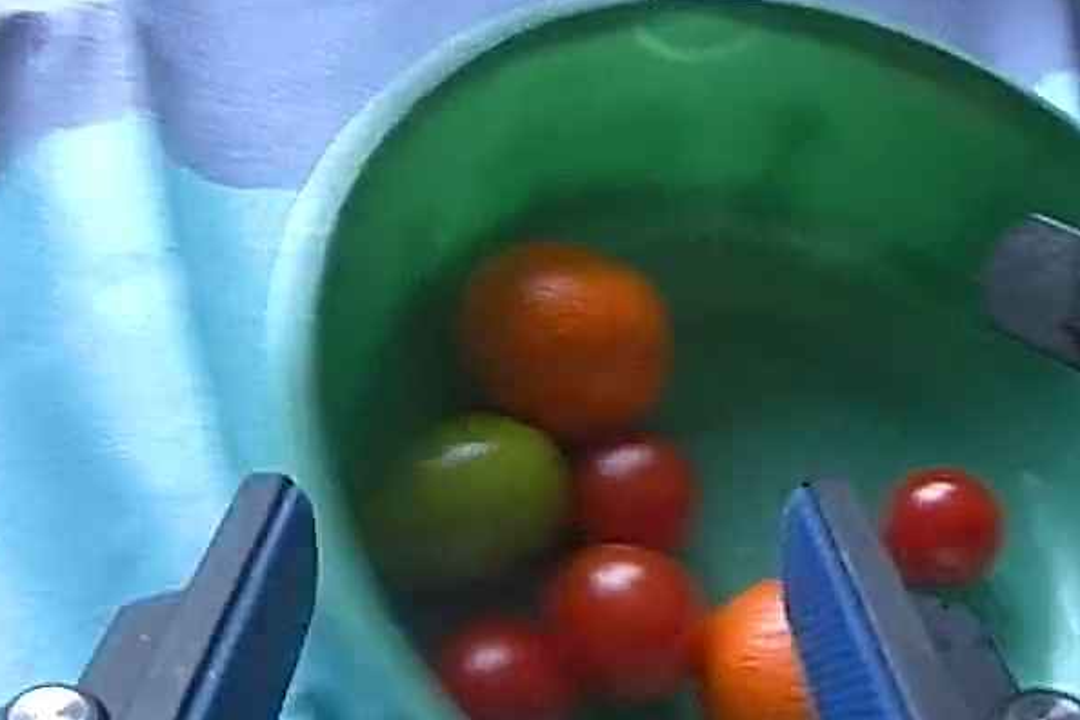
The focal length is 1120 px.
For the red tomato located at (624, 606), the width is 0.029 m.
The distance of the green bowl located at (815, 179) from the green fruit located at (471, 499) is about 0.126 m.
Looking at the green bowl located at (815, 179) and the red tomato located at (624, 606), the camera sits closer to the red tomato.
